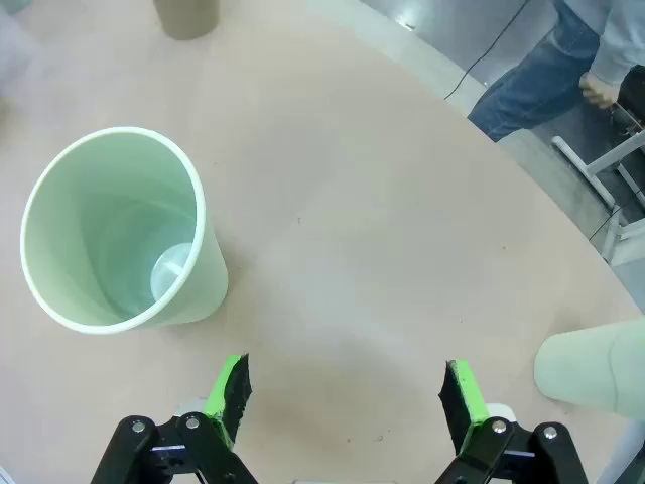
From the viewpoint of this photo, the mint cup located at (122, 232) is 21.3 cm away.
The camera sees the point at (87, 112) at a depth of 29.5 cm.
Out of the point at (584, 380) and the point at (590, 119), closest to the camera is the point at (584, 380).
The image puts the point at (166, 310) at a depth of 13.0 cm.
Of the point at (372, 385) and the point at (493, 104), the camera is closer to the point at (372, 385).
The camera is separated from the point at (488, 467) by 7.2 cm.
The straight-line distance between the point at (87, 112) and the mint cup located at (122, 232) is 19.0 cm.
